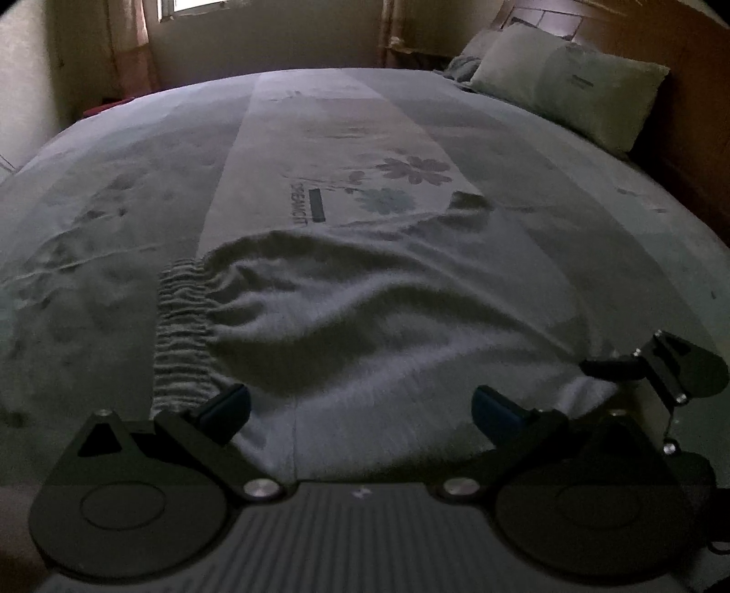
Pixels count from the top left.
Q1. Distance of the spot at (217, 65) from the lens (cm)? Format: JSON
A1. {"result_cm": 174.5}

Q2. Distance of the spot at (586, 321) from the lens (cm)? Format: JSON
A2. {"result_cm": 25.3}

Q3. Distance of the spot at (194, 60) from the lens (cm)? Format: JSON
A3. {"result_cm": 167.5}

